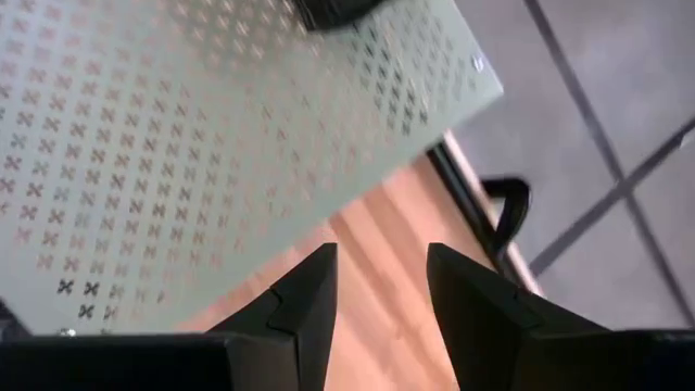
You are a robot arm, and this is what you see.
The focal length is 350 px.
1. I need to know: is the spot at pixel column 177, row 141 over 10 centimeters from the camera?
yes
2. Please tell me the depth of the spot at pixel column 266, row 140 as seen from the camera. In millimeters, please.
~208 millimeters
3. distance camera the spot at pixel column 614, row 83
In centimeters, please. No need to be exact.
~165 centimeters
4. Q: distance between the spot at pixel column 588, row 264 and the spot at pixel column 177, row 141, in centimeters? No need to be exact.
~182 centimeters
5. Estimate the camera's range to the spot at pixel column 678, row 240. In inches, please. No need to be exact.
~69 inches
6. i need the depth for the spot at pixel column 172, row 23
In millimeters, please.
~193 millimeters
